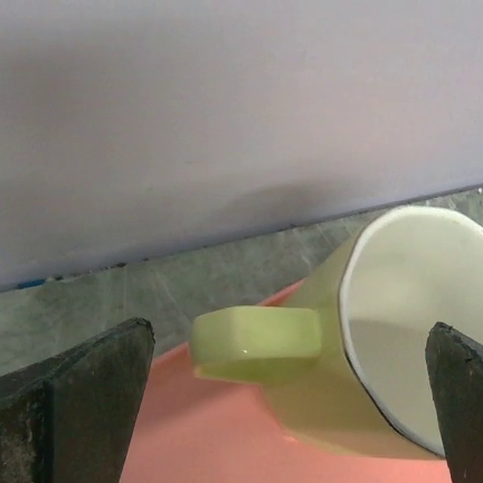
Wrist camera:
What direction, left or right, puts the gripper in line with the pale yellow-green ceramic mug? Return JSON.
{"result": "right"}
